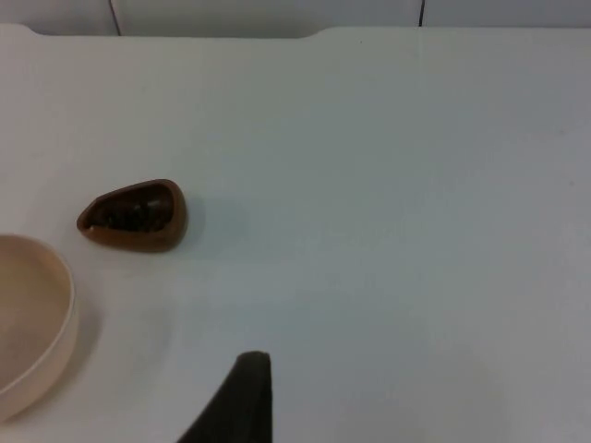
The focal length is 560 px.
Next: pixel (x=271, y=261) or pixel (x=51, y=424), which is closer to the camera?
pixel (x=51, y=424)
Which is farther away in this picture, pixel (x=41, y=371) or pixel (x=26, y=53)?
pixel (x=26, y=53)
Estimate the distance from the camera to pixel (x=430, y=97). [cm]
62.5 cm
checking depth order, pixel (x=126, y=173) or pixel (x=121, y=393) nearer the camera?
pixel (x=121, y=393)
Estimate the distance that separates pixel (x=121, y=393) and pixel (x=26, y=53). [cm]
51.1 cm
Distance between pixel (x=51, y=424) and pixel (x=41, y=371) please
[cm]
5.7 cm
